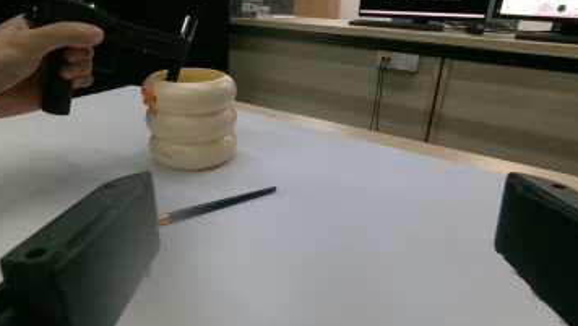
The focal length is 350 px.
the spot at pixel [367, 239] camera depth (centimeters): 29.8
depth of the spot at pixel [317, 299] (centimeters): 23.7
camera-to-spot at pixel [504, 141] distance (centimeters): 140.6
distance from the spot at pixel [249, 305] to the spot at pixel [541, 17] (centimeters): 174.5
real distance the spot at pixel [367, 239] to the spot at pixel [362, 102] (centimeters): 137.1
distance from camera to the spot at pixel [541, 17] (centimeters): 142.1
